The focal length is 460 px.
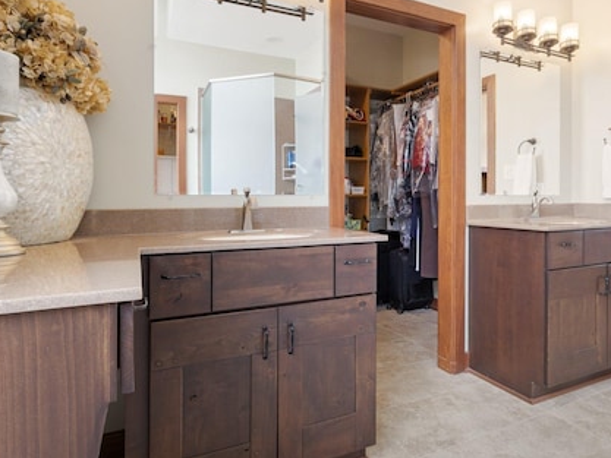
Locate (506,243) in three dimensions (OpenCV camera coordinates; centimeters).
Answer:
(109, 8, 237)

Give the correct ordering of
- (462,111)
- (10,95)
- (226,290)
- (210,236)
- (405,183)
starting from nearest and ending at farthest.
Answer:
(10,95)
(226,290)
(210,236)
(462,111)
(405,183)

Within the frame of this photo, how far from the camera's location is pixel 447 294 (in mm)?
2689

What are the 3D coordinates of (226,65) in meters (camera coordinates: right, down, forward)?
(-0.34, -0.72, 2.16)

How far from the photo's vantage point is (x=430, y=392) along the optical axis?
93.7 inches

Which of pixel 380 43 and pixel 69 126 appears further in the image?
pixel 380 43

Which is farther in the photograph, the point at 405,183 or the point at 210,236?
the point at 405,183

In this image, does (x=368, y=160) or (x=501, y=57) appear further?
(x=368, y=160)

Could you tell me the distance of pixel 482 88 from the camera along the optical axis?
2.78 m

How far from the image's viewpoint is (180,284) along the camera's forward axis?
4.72ft

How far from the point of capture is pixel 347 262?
5.48 ft

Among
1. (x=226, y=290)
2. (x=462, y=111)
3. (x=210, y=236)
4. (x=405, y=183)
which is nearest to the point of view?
(x=226, y=290)

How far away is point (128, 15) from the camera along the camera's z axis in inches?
77.6

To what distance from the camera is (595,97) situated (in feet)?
9.41

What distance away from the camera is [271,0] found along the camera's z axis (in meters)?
2.19

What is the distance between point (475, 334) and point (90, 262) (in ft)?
7.17

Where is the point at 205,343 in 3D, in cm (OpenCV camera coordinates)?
(-30, 36, 146)

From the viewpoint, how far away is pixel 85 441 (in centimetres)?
76

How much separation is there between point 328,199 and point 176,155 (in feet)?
2.30

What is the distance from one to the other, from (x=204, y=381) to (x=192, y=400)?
0.07 metres

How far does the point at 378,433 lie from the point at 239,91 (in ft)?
5.46

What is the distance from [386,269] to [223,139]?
8.90ft

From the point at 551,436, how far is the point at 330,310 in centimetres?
117
